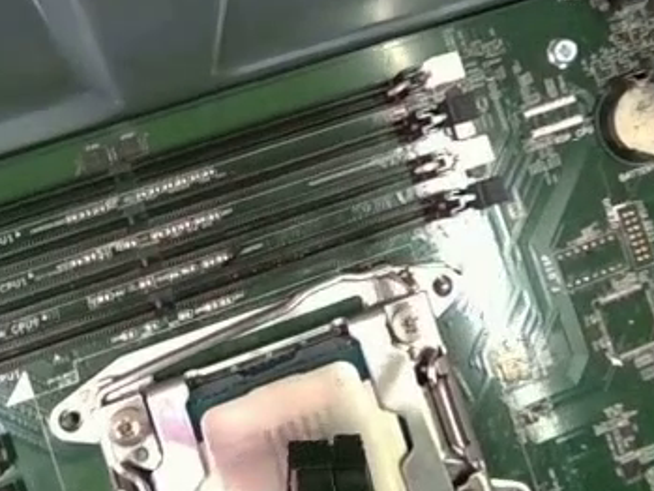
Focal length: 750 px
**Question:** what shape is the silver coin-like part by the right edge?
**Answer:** It's round, like a flat disc.

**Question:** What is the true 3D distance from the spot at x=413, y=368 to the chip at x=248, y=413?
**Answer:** Estimated: 40 millimetres.

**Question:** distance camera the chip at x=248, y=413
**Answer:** Maybe 172 millimetres.

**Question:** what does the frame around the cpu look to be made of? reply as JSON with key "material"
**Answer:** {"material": "metal"}

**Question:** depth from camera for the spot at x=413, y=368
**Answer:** About 181 millimetres.

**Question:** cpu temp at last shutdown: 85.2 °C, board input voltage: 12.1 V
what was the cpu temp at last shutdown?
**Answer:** The CPU was at 85.2 °C at last shutdown.

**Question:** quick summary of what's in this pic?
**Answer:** A close-up of a green computer motherboard with memory slots and a CPU in its metal socket frame, with black gripper tips at the bottom edge.

